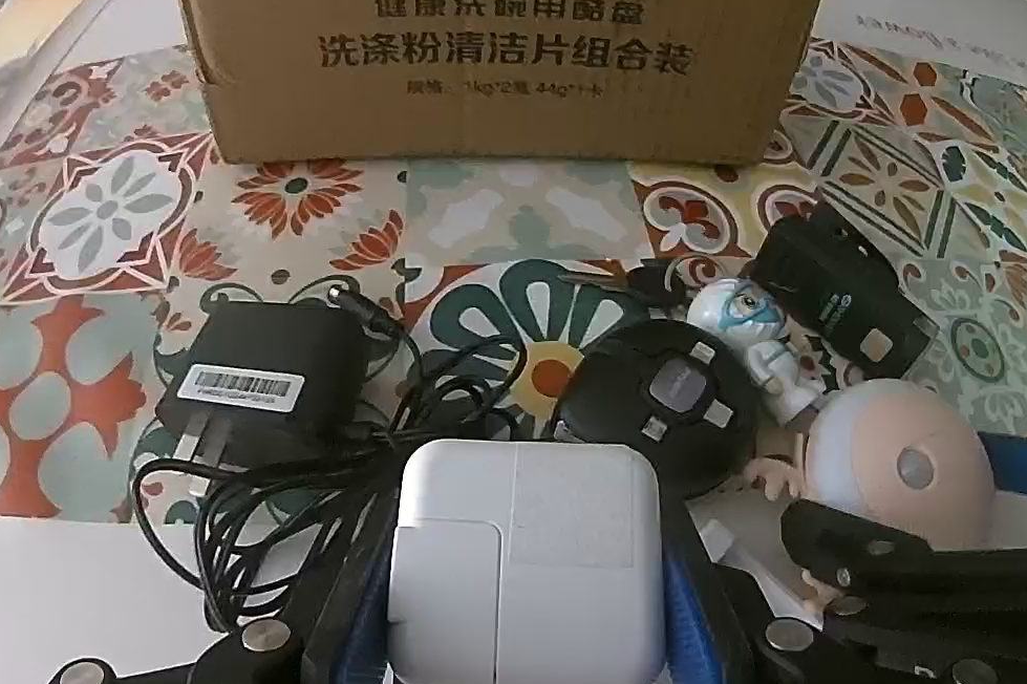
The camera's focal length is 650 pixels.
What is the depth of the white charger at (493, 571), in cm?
9.9
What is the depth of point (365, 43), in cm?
20.2
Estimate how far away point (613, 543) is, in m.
0.097
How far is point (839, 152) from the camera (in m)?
0.285
